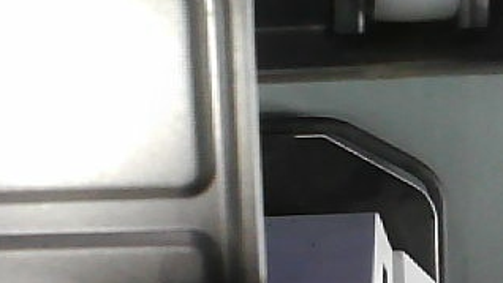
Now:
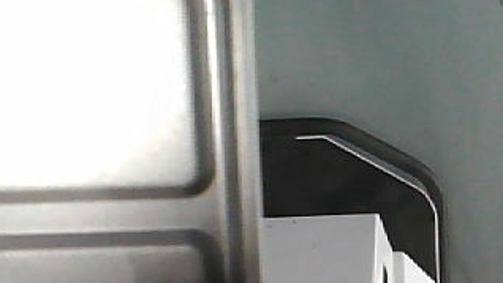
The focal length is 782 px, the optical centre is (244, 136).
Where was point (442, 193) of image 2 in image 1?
[440, 192]
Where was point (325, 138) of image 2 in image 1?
[324, 137]
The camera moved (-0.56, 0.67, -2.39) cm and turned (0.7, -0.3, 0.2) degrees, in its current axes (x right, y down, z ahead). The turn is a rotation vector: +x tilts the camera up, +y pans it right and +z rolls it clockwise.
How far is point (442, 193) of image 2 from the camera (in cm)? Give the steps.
In image 1: (440, 192)
Lens distortion: small
With the camera's turn undone = (440, 192) rotated by (-0.7, 0.3, -0.2) degrees = (445, 201)
Shift in y = 201 - 193 = 8 px, too small to triangulate
Estimated depth ≈ 98.6 cm
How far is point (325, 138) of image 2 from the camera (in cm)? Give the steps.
In image 1: (324, 137)
Lens distortion: small
With the camera's turn undone = (324, 137) rotated by (-0.7, 0.3, -0.2) degrees = (328, 146)
Shift in y = 146 - 138 = 8 px, too small to triangulate
Estimated depth ≈ 97.2 cm
